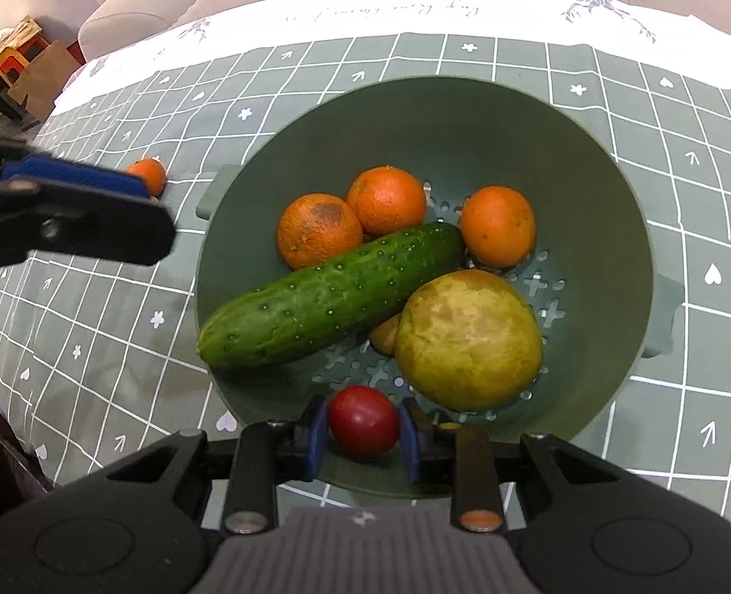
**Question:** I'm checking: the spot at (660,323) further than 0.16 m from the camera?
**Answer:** no

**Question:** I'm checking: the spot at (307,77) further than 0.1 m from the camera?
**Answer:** yes

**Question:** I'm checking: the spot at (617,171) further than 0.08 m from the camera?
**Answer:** yes

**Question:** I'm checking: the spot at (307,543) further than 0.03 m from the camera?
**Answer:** yes

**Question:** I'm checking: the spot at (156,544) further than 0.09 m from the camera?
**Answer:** no

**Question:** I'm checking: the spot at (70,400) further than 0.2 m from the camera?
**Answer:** yes

